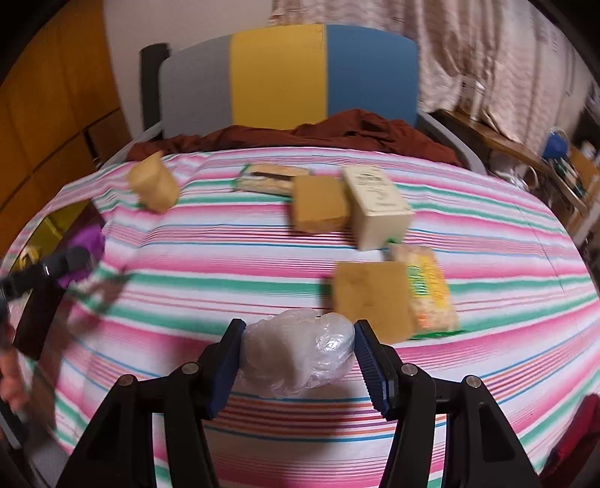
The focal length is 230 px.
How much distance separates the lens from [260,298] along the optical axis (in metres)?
0.201

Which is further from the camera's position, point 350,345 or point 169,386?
point 350,345

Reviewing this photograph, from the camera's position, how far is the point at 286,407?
140 millimetres

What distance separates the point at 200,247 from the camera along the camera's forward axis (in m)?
0.241

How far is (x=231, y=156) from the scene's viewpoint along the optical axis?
38.6 centimetres

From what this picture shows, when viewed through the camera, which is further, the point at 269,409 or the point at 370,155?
the point at 370,155

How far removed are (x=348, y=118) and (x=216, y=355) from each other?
587 millimetres

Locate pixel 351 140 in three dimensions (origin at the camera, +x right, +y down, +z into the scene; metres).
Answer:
(0.116, -0.272, 0.451)

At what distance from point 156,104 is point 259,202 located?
1.111 metres

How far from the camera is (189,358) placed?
0.532 feet

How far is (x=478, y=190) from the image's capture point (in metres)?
0.322

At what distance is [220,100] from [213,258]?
86.9cm

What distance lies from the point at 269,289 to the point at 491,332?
0.227m

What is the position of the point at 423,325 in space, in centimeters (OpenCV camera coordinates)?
(9.9, 5.0, 15.9)

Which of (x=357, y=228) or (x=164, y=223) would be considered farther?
(x=164, y=223)

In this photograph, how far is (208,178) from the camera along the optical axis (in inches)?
13.33

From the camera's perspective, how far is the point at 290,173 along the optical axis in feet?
0.979

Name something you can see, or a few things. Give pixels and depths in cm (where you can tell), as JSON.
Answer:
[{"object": "gold box", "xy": [45, 233]}, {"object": "striped cloth", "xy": [225, 270], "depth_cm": 22.0}, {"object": "cream carton", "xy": [375, 203], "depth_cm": 20.8}, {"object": "chair", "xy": [289, 75], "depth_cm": 66.4}]
